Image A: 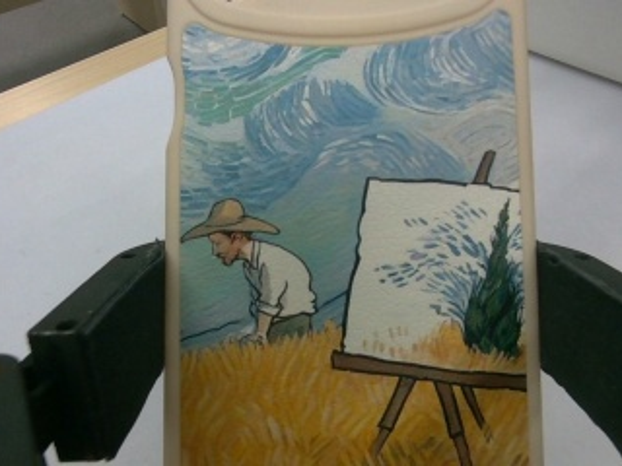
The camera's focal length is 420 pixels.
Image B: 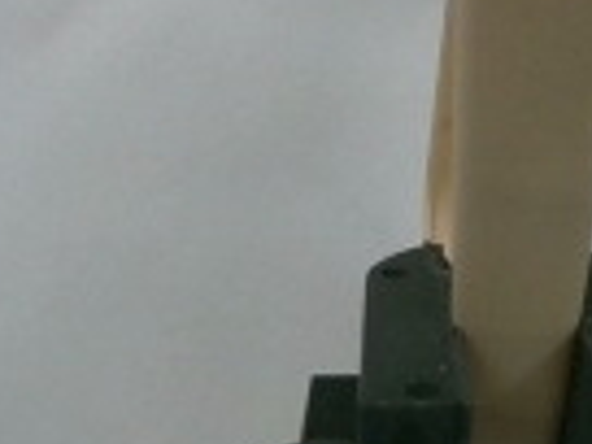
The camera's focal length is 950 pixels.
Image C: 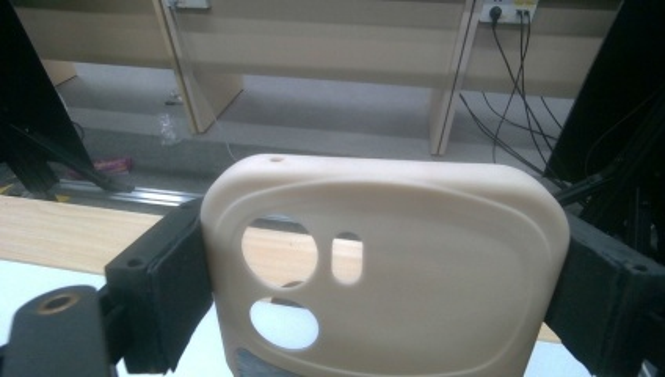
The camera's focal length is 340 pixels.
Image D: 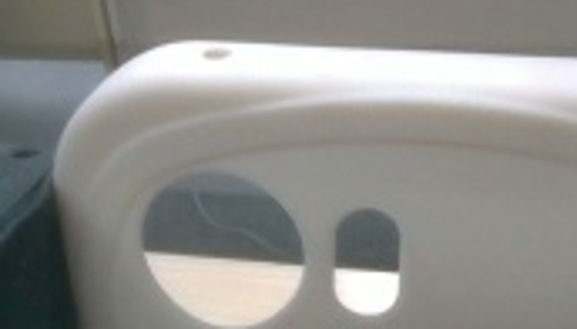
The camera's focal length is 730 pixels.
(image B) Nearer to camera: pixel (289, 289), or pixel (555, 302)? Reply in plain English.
Out of pixel (289, 289) and pixel (555, 302), closest to the camera is pixel (555, 302).

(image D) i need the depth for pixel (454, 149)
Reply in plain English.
In camera coordinates, pixel (454, 149) has a depth of 2.7 inches.

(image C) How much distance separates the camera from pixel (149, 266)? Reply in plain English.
Seen from the camera, pixel (149, 266) lies at a depth of 2.5 inches.

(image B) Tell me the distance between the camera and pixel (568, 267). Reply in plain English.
The picture puts pixel (568, 267) at a depth of 3.2 inches.

